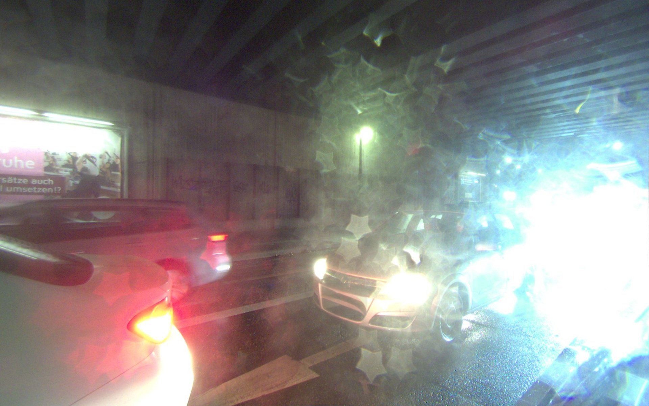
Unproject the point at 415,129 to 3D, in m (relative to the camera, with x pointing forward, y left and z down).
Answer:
(18.99, -5.37, -3.77)

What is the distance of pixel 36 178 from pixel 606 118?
22.0 meters

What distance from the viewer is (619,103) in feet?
42.7

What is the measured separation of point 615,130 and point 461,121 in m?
8.98

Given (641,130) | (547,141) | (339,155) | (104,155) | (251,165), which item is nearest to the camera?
(104,155)

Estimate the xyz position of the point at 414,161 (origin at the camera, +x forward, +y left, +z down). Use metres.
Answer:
(19.91, -5.58, -2.17)

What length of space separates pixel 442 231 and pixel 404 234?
1.91 feet

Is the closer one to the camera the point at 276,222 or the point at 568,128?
the point at 276,222

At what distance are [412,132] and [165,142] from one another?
1397cm

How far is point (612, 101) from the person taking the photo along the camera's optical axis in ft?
42.6

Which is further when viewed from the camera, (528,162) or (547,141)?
(528,162)

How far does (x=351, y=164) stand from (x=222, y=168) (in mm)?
6639

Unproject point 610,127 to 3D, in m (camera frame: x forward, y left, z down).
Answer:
(17.18, -14.90, -3.54)

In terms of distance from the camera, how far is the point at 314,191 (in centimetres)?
1466

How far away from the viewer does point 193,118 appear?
1108cm

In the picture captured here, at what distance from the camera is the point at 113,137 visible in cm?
945

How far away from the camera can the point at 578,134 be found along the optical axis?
63.0ft

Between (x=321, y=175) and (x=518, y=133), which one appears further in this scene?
(x=518, y=133)

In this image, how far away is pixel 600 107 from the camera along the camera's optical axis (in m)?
14.2

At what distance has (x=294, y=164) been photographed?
45.7 ft

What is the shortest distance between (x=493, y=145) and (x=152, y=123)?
887 inches

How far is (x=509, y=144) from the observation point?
2323cm

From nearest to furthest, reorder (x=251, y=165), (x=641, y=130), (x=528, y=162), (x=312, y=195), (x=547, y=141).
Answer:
(x=251, y=165) → (x=312, y=195) → (x=641, y=130) → (x=547, y=141) → (x=528, y=162)
